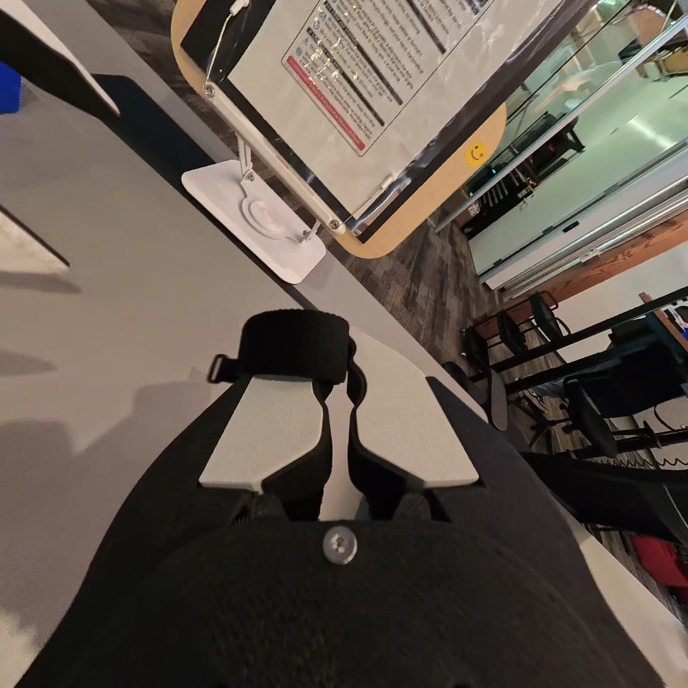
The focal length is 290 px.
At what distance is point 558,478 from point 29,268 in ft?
3.927

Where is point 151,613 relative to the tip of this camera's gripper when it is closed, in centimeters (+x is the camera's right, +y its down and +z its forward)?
(-2.7, 4.7, -10.3)

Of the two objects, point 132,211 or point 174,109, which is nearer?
point 132,211

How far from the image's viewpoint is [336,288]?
0.544m

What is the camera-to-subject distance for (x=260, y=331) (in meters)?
0.091

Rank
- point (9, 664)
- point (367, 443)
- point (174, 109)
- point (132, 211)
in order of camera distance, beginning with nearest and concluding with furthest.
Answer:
point (367, 443) < point (9, 664) < point (132, 211) < point (174, 109)

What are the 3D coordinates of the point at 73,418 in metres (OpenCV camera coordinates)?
(-0.219, 0.060, 0.234)

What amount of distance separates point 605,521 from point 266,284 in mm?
1335

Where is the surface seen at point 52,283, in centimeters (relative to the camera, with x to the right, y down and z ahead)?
(-26.7, -5.6, 26.4)

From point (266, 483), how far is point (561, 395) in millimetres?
3123

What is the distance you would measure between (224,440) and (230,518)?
0.80 inches

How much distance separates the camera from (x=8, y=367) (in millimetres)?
223

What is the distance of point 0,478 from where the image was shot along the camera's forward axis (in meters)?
0.197

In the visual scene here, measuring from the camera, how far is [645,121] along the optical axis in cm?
320.5

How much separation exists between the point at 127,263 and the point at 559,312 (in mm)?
5490

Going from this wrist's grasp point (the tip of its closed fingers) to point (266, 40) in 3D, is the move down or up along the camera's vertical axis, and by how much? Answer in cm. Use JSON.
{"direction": "up", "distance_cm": 31.3}

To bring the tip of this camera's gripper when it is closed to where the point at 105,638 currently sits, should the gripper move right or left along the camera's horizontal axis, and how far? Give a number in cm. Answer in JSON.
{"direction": "left", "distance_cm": 3.2}

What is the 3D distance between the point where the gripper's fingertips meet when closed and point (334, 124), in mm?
307

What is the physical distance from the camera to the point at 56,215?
29.0 centimetres

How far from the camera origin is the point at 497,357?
9.914ft

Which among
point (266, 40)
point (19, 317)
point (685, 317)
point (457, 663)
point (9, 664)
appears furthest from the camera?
point (685, 317)

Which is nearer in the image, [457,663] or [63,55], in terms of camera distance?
[457,663]

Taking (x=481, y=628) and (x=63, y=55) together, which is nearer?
(x=481, y=628)

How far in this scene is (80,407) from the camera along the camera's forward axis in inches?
9.43

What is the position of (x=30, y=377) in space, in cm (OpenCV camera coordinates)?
(-24.8, 2.6, 22.9)

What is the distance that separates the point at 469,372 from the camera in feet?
7.987

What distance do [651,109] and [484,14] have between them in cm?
511.0
